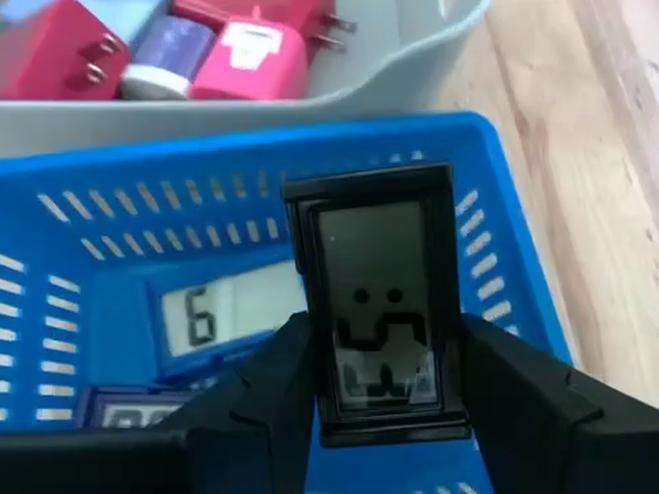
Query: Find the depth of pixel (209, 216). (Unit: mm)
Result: 147 millimetres
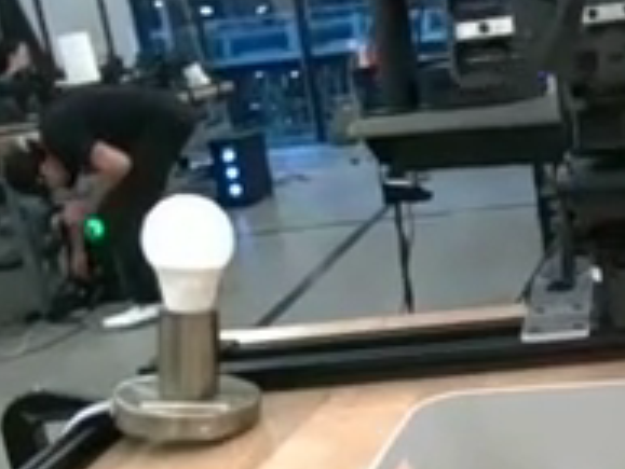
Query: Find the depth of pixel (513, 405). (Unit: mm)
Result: 472 millimetres
